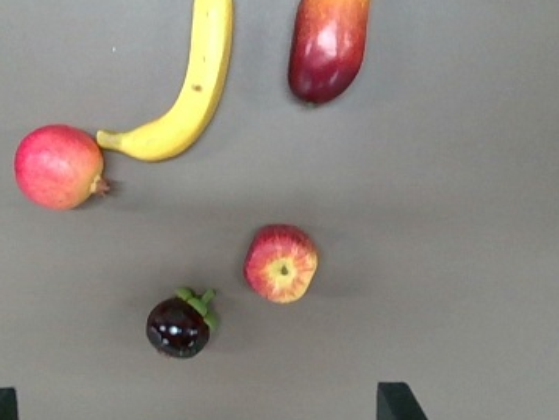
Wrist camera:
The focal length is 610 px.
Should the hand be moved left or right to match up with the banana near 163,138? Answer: From what I can see, left.
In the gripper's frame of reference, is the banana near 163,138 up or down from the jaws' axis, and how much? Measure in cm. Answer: It's 5.6 cm up.
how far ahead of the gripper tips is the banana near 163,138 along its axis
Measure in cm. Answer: 39.4 cm more.
